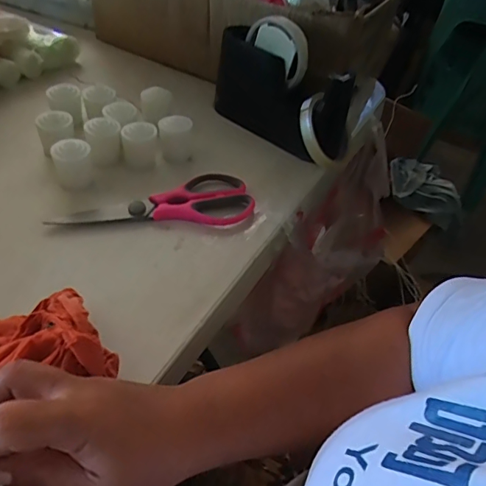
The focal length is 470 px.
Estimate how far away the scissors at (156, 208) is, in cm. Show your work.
Edges: (44, 221), (238, 224)
Actual size across the line of sight ≈ 20.6 cm
Apparent size = √((238 - 44)² + (224 - 221)²) = 194 px
Depth = focal length · actual size / apparent size = 470 · 20.6 / 194 = 49.9 cm
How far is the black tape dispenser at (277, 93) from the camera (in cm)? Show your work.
Edges: (222, 34), (360, 110)
Actual size across the line of sight ≈ 19.0 cm
Apparent size = √((360 - 222)² + (110 - 34)²) = 158 px
Depth = focal length · actual size / apparent size = 470 · 19.0 / 158 = 56.5 cm
